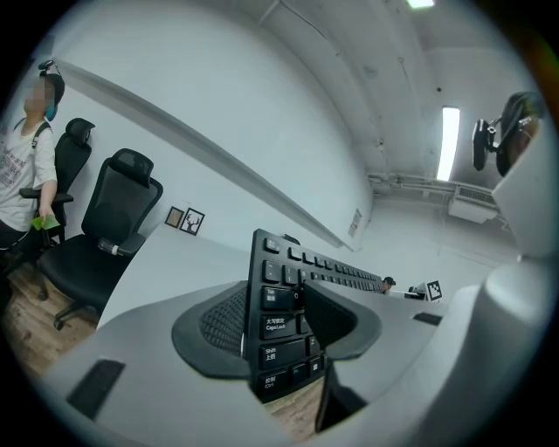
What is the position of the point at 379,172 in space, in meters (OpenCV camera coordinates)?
(1.009, -0.496, 1.088)

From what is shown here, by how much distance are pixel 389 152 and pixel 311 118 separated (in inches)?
36.85

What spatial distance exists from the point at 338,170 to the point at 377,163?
43.4cm

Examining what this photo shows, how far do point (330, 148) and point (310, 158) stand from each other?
23.7 centimetres

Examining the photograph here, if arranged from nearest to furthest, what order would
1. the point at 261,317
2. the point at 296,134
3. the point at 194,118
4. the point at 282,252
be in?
the point at 261,317
the point at 282,252
the point at 194,118
the point at 296,134

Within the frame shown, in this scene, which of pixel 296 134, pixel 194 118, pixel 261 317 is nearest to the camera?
pixel 261 317

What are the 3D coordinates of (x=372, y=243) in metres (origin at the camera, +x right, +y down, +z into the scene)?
(1.299, 0.296, 1.591)

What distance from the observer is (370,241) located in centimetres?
160.7

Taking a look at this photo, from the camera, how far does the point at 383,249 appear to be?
4.894ft

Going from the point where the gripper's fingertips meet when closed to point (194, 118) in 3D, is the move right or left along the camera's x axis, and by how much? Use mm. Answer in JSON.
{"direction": "left", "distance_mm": 383}

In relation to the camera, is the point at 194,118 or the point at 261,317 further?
the point at 194,118

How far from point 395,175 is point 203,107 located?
189.9 cm

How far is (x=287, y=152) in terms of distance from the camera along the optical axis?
767 millimetres

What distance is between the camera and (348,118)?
72.4 centimetres

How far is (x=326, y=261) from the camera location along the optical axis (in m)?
0.131

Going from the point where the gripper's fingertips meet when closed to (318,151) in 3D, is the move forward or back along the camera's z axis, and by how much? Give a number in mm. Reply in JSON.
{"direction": "forward", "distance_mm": 787}

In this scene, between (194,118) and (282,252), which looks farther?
(194,118)

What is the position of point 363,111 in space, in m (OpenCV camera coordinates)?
(0.647, -0.842, 0.722)

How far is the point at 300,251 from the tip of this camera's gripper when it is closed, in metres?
0.030

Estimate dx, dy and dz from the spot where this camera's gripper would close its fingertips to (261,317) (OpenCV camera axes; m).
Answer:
(-0.020, 0.014, -0.029)

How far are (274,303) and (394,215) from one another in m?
2.180

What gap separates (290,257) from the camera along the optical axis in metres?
0.112

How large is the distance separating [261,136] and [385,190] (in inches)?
59.72

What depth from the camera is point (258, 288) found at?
89 mm

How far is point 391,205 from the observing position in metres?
1.533

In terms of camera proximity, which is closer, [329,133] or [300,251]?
[300,251]

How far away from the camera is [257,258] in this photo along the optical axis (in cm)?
9.8
